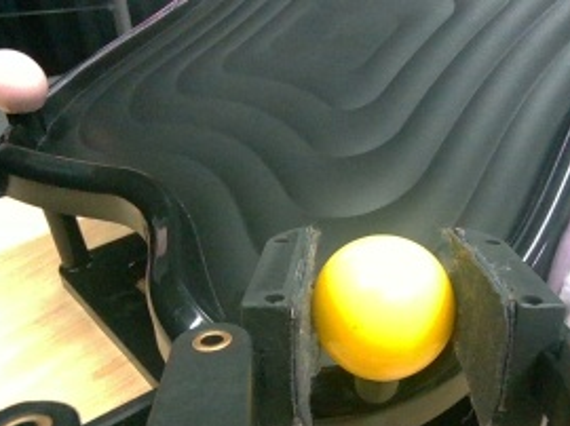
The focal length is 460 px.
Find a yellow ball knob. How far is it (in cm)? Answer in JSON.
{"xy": [383, 306], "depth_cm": 7.9}
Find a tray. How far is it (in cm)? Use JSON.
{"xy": [357, 117], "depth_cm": 19.5}
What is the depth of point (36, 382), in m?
0.24
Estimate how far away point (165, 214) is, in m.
0.17
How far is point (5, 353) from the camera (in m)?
0.26
